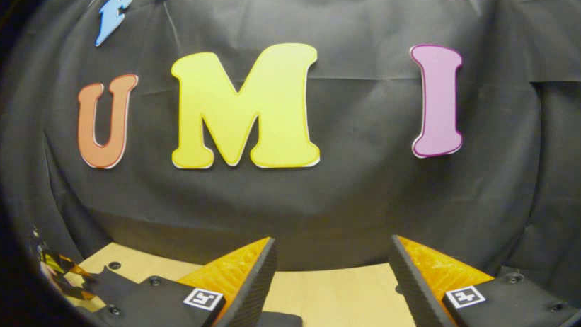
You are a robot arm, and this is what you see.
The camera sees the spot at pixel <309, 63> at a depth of nineteen inches.
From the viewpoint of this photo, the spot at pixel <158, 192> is twenty-two inches away.
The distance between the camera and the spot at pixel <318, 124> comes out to twenty inches.
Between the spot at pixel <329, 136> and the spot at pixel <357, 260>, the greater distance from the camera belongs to the spot at pixel <357, 260>.
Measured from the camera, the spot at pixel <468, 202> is twenty-one inches away.
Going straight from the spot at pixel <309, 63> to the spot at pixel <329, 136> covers eight inches.
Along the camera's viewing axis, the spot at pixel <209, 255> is twenty-four inches out.
